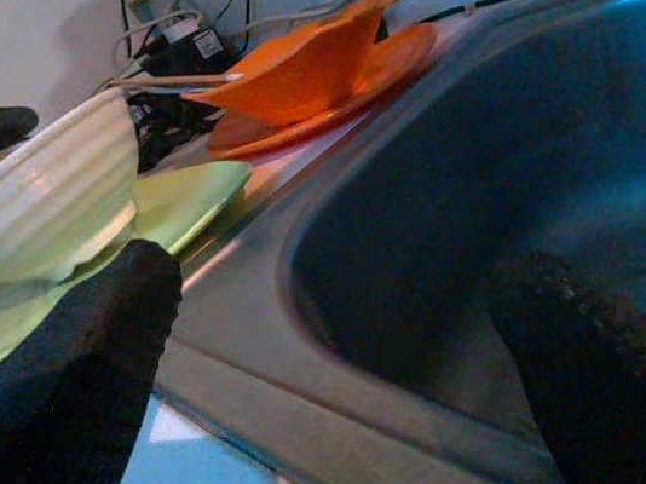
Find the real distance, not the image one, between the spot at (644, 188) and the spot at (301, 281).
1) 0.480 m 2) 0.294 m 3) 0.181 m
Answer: 2) 0.294 m
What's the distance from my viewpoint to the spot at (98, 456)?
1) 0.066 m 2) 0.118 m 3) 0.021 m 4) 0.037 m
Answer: 1) 0.066 m
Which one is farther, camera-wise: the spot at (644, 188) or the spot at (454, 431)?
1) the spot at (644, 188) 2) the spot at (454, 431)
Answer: 1) the spot at (644, 188)
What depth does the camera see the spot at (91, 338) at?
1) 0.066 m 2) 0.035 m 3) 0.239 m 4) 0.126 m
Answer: 1) 0.066 m
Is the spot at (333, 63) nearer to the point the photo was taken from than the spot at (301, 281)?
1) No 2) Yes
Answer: 1) No
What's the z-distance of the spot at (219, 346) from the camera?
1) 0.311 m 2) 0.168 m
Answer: 2) 0.168 m
